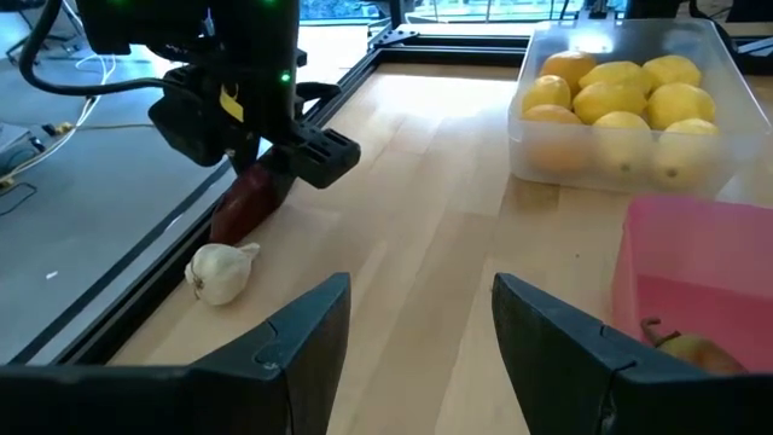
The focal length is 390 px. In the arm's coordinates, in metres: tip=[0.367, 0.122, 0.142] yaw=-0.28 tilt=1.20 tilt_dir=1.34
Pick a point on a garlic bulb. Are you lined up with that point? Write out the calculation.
Garlic bulb: pixel (222, 271)
Going straight down, the gripper lands: below the image
Offset right in the image: about -0.154 m
Offset up in the image: about 0.125 m
Image right, in the arm's axes = (cos(yaw), sin(yaw)) = (cos(-0.28), sin(-0.28)) = (0.961, -0.276)
Image up, in the arm's axes = (-sin(yaw), cos(yaw)) = (0.276, 0.961)
Move = offset right * image right + offset up * image up = -0.154 * (0.961, -0.276) + 0.125 * (0.276, 0.961) = (-0.113, 0.163) m
Target = tip + move = (0.367, 0.122) + (-0.113, 0.163) = (0.254, 0.285) m
Length of the move = sqrt((-0.113)^2 + 0.163^2) = 0.198 m
Lined up (within 0.02 m)? 0.198 >= 0.02, so no
